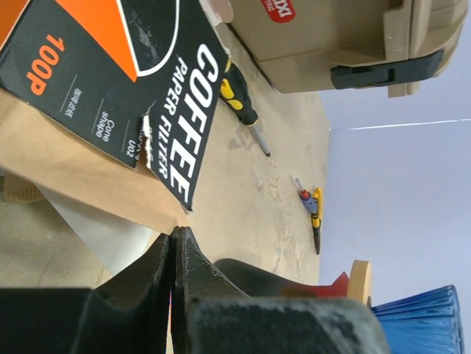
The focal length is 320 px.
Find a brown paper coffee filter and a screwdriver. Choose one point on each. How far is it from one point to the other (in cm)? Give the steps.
Brown paper coffee filter: pixel (6, 130), depth ≈ 10.7 cm
Screwdriver: pixel (234, 88), depth ≈ 31.9 cm
Gap across the image ≈ 12.8 cm
Depth gap = 31.9 - 10.7 = 21.2 cm
Straight-line distance = √(gap across the image² + depth gap²) = √(12.8² + 21.2²) = 24.8 cm
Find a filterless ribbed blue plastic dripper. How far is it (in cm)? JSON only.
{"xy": [420, 318], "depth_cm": 22.8}
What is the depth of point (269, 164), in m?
0.482
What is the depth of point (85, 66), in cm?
13.0
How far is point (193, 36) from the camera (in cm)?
20.5
